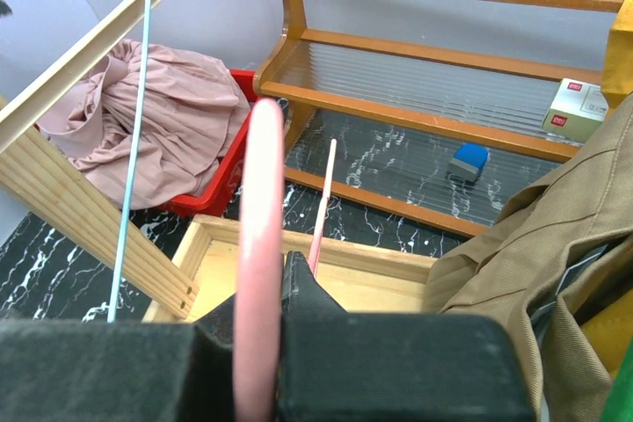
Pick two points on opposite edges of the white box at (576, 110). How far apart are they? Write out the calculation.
Actual size ≈ 6.2 cm
Edge pixels: (565, 137), (589, 83)
Size in the image = √((589 − 565)² + (137 − 83)²) = 59 px
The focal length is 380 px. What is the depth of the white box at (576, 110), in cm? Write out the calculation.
Depth = focal length × actual size ÷ size in the image = 380 × 6.2 ÷ 59 = 39.9 cm
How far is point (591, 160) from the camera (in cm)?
21.6
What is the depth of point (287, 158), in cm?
66.1
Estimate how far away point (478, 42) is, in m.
0.52
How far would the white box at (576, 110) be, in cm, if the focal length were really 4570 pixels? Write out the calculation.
Depth = focal length × actual size ÷ size in the image = 4570 × 6.2 ÷ 59 = 480.2 cm
